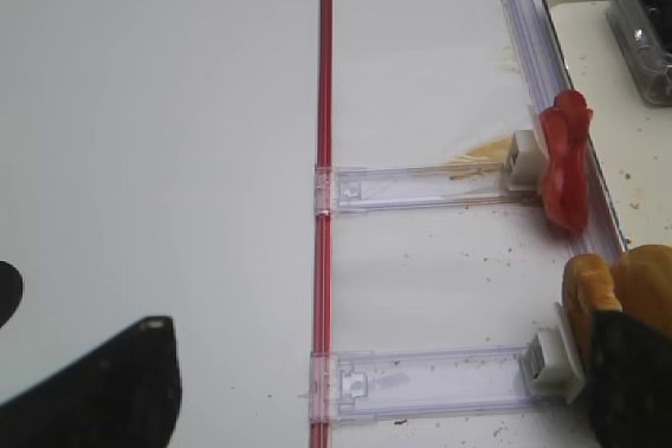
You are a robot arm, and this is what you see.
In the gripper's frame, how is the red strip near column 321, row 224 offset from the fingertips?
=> 38 mm left / 76 mm down / 263 mm forward
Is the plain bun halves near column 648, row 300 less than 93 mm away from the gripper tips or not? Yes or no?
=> No
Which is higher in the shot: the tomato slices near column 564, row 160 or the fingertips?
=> The tomato slices near column 564, row 160
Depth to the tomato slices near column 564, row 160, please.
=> 350 mm
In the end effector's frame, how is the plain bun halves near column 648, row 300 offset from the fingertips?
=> 128 mm right / 67 mm down / 140 mm forward
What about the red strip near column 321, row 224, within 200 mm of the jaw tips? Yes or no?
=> No
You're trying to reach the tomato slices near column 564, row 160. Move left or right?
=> Right
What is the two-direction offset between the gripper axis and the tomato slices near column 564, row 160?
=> 113 mm right / 24 mm down
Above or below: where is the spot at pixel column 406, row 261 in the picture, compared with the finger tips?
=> Above
